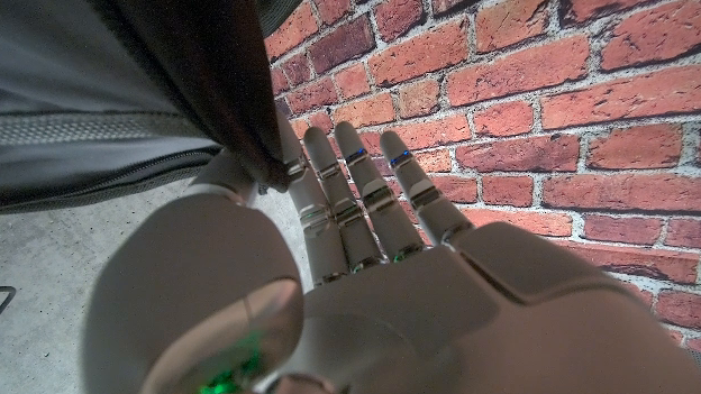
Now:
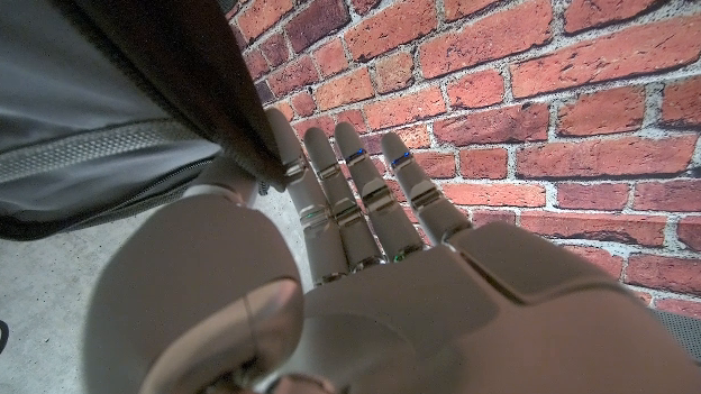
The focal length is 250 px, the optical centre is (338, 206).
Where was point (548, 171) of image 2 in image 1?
[576, 201]
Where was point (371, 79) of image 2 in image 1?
[393, 103]
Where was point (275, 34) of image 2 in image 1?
[298, 54]
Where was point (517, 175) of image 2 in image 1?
[542, 204]
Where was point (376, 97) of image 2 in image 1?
[398, 121]
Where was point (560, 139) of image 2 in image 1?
[590, 171]
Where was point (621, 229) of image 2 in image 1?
[651, 264]
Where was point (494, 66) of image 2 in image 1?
[525, 98]
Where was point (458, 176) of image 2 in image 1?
[480, 202]
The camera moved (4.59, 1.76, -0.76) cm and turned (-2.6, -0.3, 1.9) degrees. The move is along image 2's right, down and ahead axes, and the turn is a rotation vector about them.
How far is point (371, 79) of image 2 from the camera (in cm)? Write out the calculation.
In image 1: (393, 103)
Lens distortion: small, but non-square pixels can throw off triangulation
Estimated depth ≈ 53.2 cm
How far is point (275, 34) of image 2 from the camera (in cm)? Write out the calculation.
In image 1: (298, 54)
Lens distortion: small, but non-square pixels can throw off triangulation
Estimated depth ≈ 61.3 cm
